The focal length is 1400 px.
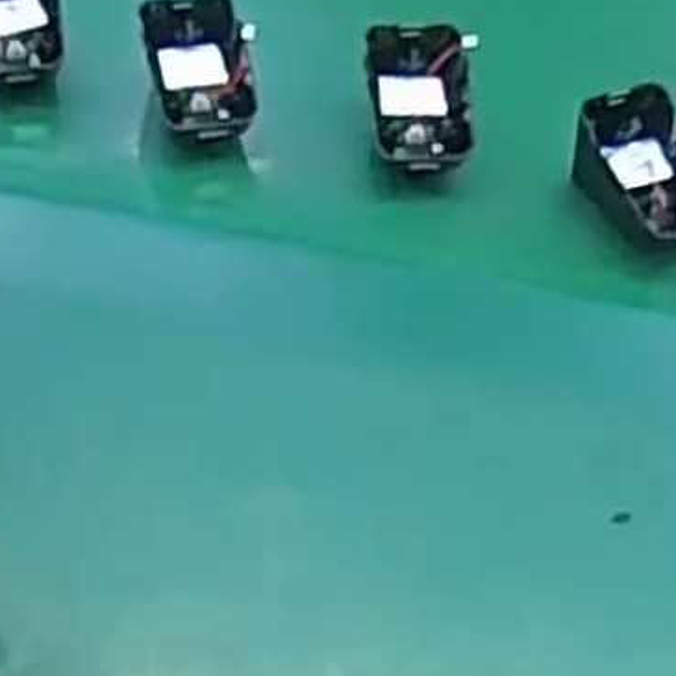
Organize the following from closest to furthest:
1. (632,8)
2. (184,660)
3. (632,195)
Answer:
(184,660) < (632,195) < (632,8)

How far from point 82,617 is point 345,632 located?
8.6cm

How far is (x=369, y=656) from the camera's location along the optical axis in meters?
0.450

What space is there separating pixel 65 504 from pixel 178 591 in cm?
5.3

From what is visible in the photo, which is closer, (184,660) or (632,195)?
(184,660)

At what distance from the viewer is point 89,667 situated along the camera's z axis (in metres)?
0.437

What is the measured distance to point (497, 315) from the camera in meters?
0.595

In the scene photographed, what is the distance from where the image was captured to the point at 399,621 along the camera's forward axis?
0.461 metres

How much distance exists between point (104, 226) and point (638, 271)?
22.9 cm

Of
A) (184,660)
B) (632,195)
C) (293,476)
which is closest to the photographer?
(184,660)

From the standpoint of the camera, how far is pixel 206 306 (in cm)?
58.5

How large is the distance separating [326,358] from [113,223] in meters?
0.116

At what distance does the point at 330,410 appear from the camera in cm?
55.2

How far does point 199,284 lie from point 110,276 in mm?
38

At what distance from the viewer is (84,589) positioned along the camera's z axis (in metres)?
0.457

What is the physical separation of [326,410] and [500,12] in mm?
455

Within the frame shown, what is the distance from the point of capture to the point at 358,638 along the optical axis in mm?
455

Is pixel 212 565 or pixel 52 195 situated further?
pixel 52 195

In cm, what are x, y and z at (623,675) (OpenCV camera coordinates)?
(9.0, 10.7, 45.0)

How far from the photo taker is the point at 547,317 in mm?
590

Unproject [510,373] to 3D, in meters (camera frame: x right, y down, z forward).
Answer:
(0.068, 0.014, 0.568)

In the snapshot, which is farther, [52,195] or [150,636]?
[52,195]

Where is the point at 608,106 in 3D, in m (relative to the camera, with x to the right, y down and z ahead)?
(0.112, -0.096, 0.598)
